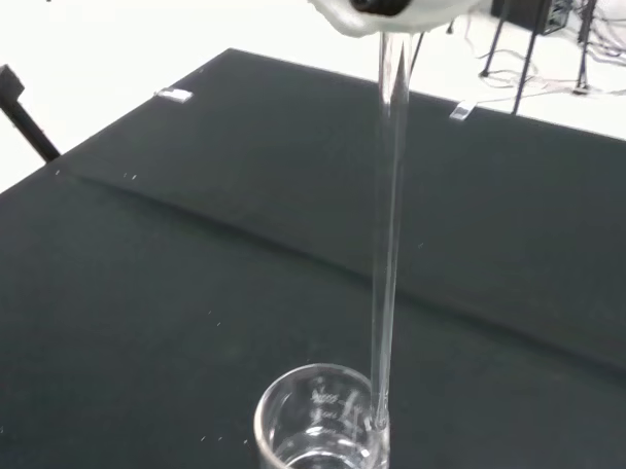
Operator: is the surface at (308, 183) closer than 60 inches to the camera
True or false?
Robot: true
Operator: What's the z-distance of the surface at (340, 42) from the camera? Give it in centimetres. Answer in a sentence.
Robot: In this image, the depth of the surface at (340, 42) is roughly 262.8 centimetres.
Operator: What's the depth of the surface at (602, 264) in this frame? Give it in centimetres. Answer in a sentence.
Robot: The surface at (602, 264) lies at roughly 54.9 centimetres from the camera.
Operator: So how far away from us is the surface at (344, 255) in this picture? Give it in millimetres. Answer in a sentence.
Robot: The surface at (344, 255) lies at roughly 557 millimetres from the camera.
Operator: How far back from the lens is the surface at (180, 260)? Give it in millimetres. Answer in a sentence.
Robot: The range from the camera to the surface at (180, 260) is 554 millimetres.
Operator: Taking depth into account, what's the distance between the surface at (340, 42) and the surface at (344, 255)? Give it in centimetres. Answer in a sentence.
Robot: In the real scene, the surface at (340, 42) and the surface at (344, 255) are separated by 222.9 centimetres, point to point.
